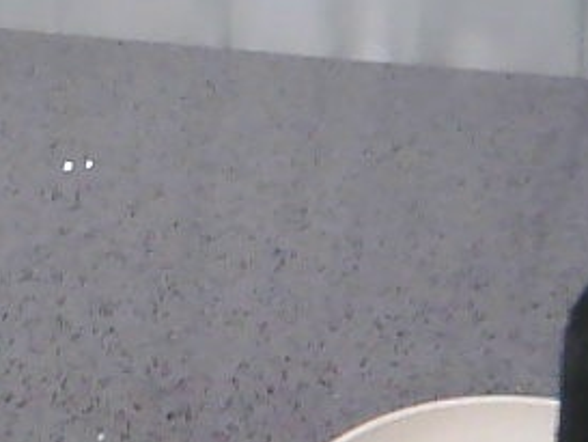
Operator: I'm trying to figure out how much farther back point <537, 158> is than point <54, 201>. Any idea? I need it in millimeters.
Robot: 90
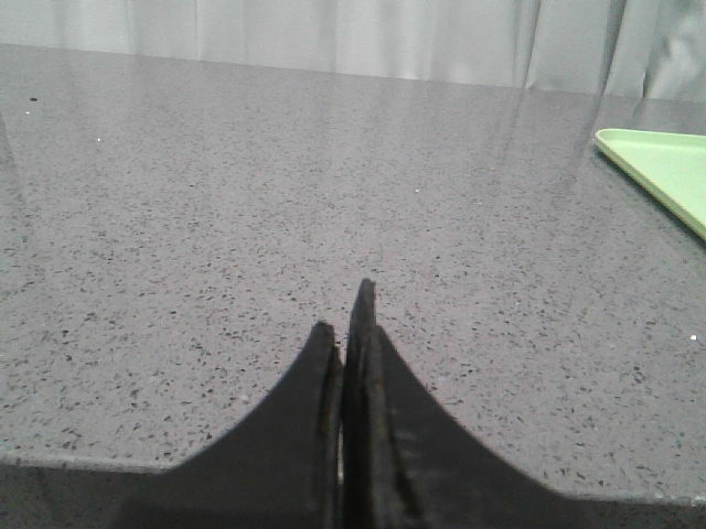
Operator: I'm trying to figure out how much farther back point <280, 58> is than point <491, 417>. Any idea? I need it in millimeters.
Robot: 531
